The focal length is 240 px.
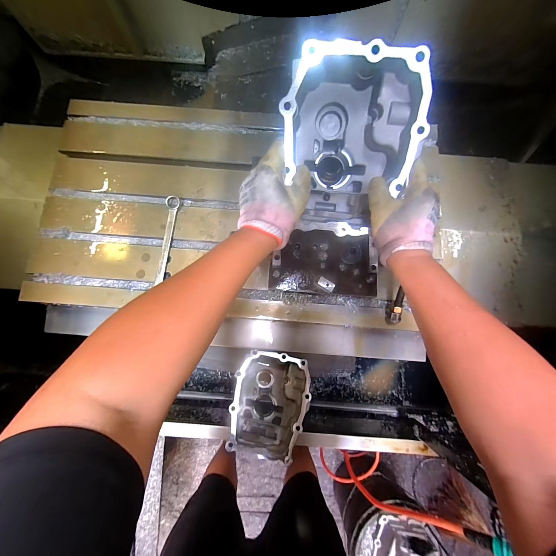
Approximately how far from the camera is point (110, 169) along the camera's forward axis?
61.3cm

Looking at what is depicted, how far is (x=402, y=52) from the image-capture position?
0.299 meters

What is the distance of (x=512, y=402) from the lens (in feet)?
0.746

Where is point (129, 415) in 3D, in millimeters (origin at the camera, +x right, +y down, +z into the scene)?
(-115, 106, 189)

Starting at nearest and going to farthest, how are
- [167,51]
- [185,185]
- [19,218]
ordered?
[185,185] → [19,218] → [167,51]

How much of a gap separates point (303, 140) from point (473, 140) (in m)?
1.200

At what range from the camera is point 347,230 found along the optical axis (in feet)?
1.223

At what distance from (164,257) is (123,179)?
0.763 feet

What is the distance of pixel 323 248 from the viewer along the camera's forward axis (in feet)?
1.851

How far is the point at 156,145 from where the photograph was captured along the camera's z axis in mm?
626

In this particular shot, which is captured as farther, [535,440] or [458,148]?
[458,148]

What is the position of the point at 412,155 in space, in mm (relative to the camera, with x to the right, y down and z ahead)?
(185, -168, 335)

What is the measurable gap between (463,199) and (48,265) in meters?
1.088

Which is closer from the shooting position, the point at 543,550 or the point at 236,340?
the point at 543,550

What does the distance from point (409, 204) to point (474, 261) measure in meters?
0.521

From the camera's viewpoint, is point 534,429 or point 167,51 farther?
point 167,51

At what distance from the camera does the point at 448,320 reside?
10.89 inches

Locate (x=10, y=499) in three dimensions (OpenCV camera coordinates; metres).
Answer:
(-0.153, 0.126, 0.139)

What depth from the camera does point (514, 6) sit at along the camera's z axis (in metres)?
0.821

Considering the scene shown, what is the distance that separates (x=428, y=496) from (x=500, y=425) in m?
1.347

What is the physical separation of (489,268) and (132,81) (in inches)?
72.74

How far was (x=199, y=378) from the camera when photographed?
931 millimetres

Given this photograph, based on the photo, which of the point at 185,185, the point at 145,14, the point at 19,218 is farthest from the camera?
the point at 145,14
